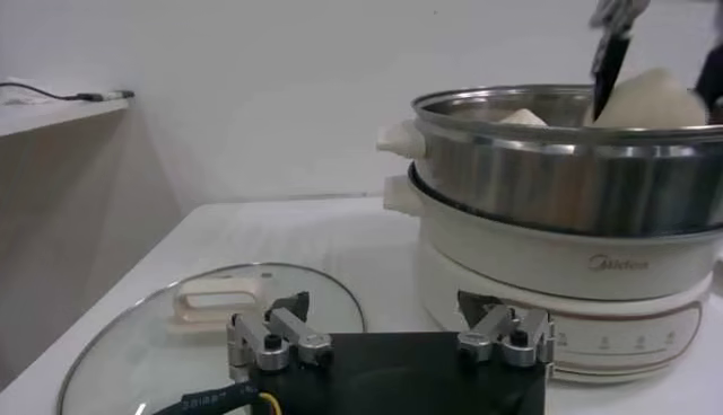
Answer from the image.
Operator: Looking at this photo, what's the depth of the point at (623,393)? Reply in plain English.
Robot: From the viewpoint of this photo, the point at (623,393) is 32.4 cm away.
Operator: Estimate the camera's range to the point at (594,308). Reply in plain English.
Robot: In camera coordinates, the point at (594,308) has a depth of 28.5 cm.
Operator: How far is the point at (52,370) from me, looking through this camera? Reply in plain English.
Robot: The depth of the point at (52,370) is 37.7 cm.
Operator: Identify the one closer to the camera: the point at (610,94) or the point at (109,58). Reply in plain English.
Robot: The point at (610,94) and the point at (109,58) differ in depth, and the closer of them is the point at (610,94).
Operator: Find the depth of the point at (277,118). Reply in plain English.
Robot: From the lens, the point at (277,118) is about 71.5 cm away.
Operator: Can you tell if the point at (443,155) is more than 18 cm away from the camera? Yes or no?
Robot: yes
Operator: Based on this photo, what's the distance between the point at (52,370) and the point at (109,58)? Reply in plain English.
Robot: The Euclidean distance from the point at (52,370) to the point at (109,58) measures 55.7 cm.
